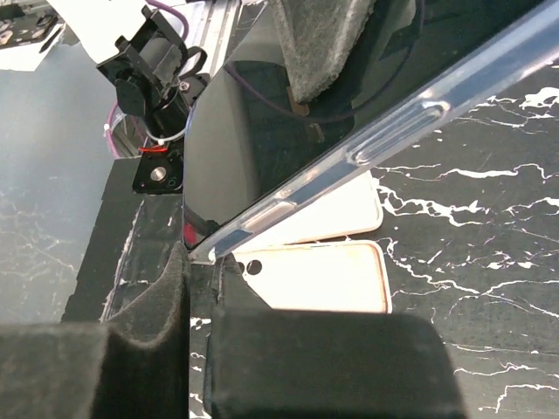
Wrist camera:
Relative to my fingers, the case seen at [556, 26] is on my right.
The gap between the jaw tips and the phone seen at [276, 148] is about 6 cm.
